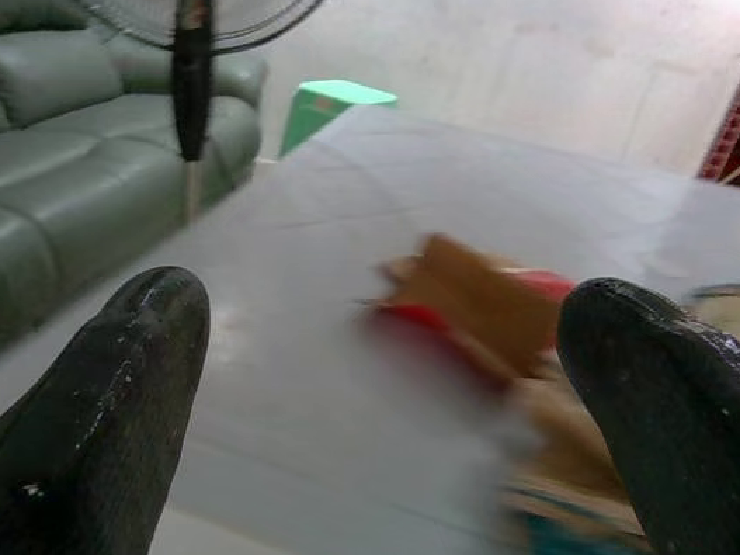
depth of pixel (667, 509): 7.6 centimeters
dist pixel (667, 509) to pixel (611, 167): 89.1 centimeters
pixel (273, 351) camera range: 31.7 centimeters
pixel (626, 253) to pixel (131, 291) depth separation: 46.2 centimeters
